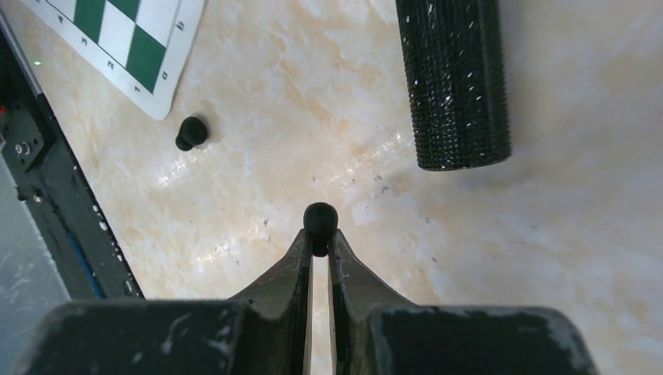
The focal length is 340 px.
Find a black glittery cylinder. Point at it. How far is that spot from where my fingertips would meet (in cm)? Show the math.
Where the fingertips would meet: pixel (322, 236), depth ≈ 14.9 cm
Black glittery cylinder: pixel (449, 27), depth ≈ 12.8 cm
Forward = object depth - fingertip depth = 12.8 - 14.9 = -2.1 cm
Right of the fingertips ≈ 4.9 cm
Down from the fingertips ≈ -8.2 cm
Straight-line distance = sqrt(forward^2 + right^2 + down^2) = sqrt((-2.1)^2 + 4.9^2 + (-8.2)^2) = 9.8 cm
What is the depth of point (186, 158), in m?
0.255
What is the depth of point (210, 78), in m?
0.229
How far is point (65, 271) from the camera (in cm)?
36.5
